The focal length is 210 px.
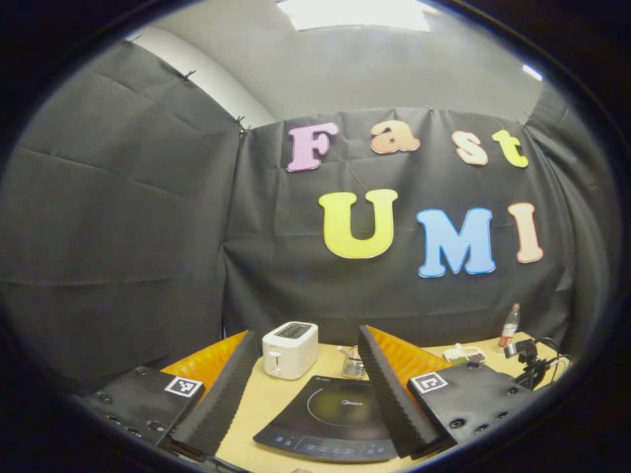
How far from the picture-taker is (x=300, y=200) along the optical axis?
101.0 cm

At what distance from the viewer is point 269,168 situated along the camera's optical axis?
3.613 ft

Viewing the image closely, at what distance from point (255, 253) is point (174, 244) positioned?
39.6cm

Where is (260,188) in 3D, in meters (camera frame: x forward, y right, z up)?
(1.084, -0.294, 0.295)

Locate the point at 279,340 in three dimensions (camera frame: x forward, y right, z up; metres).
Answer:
(0.558, -0.106, -0.358)

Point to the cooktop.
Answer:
(334, 420)

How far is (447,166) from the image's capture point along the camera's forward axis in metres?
0.81

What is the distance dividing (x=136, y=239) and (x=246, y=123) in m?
1.25

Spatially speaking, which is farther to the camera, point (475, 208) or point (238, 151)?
point (238, 151)

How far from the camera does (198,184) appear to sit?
875 millimetres

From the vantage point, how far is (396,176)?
2.920 feet

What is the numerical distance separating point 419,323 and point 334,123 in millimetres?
1225

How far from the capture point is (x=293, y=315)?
35.97 inches

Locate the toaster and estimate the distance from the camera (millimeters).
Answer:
(290, 341), 562 millimeters

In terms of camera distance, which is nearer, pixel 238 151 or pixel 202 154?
pixel 202 154

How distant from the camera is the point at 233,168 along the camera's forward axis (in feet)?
3.72

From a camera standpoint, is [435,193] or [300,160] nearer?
[435,193]

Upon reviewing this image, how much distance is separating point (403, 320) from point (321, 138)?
109.6 centimetres

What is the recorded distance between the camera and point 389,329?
775 mm
